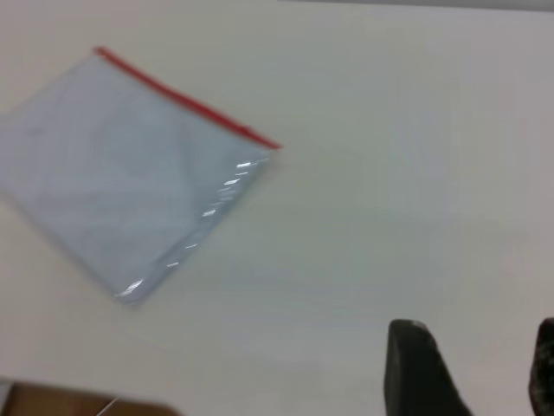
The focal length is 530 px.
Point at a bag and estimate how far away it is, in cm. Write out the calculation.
Pixel: (122, 173)
Edge pixels: (50, 236), (179, 92)
Span in the image = sqrt((179 - 50)**2 + (236 - 92)**2) = 193 px
Actual span ~ 22.9 cm
Depth = focal length * actual span / span in the image = 530 * 22.9 / 193 = 62.9 cm
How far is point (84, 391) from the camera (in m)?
0.476
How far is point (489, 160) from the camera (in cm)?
57.2
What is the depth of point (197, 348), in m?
0.488
